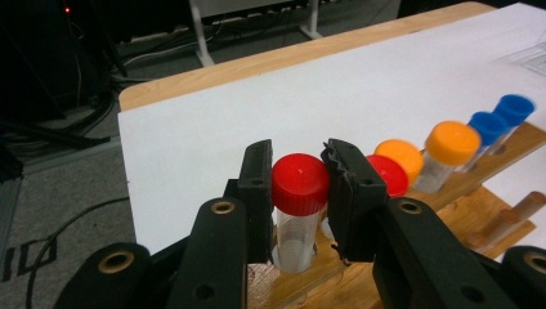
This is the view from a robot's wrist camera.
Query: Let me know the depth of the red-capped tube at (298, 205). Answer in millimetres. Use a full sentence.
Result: The camera sees the red-capped tube at (298, 205) at a depth of 85 millimetres.
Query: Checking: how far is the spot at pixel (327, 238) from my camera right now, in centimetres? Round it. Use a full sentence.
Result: The z-distance from the camera to the spot at pixel (327, 238) is 13 centimetres.
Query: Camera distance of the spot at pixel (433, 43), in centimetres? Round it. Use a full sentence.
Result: The spot at pixel (433, 43) sits 47 centimetres from the camera.
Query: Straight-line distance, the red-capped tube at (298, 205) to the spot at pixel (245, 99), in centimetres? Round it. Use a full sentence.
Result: A string stretched from the red-capped tube at (298, 205) to the spot at pixel (245, 99) would measure 30 centimetres.
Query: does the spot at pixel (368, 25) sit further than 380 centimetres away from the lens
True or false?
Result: false
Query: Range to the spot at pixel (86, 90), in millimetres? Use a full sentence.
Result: Seen from the camera, the spot at pixel (86, 90) lies at a depth of 1239 millimetres.
